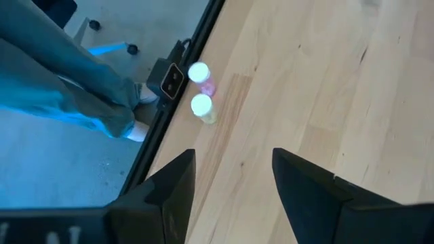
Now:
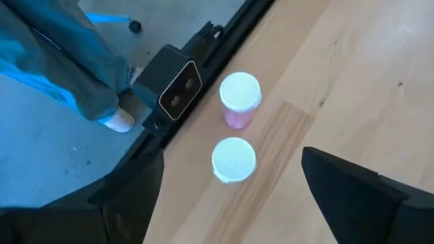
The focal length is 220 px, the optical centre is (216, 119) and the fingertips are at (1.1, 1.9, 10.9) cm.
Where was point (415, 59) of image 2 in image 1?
[307, 28]
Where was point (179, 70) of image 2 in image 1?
[168, 70]
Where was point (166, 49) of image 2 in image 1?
[159, 61]
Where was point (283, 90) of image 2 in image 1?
[232, 66]
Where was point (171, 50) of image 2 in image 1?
[162, 60]
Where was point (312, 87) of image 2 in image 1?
[248, 60]
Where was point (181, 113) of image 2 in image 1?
[176, 94]
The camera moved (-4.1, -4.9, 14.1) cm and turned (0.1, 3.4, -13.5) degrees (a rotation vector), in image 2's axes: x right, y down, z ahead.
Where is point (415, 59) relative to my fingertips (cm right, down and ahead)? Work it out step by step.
Match in image 1: (307, 28)
Lens distortion: small
Corrected for the turn = (307, 28) rotated by (-0.1, -3.4, 13.5) degrees = (310, 52)
Shift in x = 310 − 415 = -105 px
Pixels from centre = 310 − 216 = 94 px
Depth = (focal length × move right − pixels from centre × move ahead) ÷ shift = (220 × (-4.1) − 94 × 14.1) ÷ (-105) = (-902 − 1325.4) ÷ (-105) = -2227.4 ÷ (-105) = 21.2 cm
Right of the camera ≈ 19.5 cm
Down from the camera ≈ -5.9 cm
From the fingertips = (right, down, depth) − fingertips = (19.5, -5.9, 21.2) − (1.1, 1.9, 10.9) = (18.4, -7.8, 10.3) cm
Between the fingers? no
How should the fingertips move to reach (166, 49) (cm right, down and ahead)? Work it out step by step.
Match in image 1: (159, 61)
Lens distortion: small
Corrected for the turn = (159, 61) rotated by (-0.1, -3.4, 13.5) degrees = (160, 47)
Shift in x = 160 − 166 = -6 px, too small to triangulate
Estimated depth ≈ 16.7 cm
Right of the camera = (x − centre x) × depth ÷ focal length = (166 − 216) × 16.7 ÷ 220 = -3.8 cm
Down from the camera = (y − centre y) × depth ÷ focal length = (49 − 119) × 16.7 ÷ 220 = -5.3 cm
From the fingertips = (right, down, depth) − fingertips = (-3.8, -5.3, 16.7) − (1.1, 1.9, 10.9) = (-4.9, -7.2, 5.8) cm
Between the fingers? no
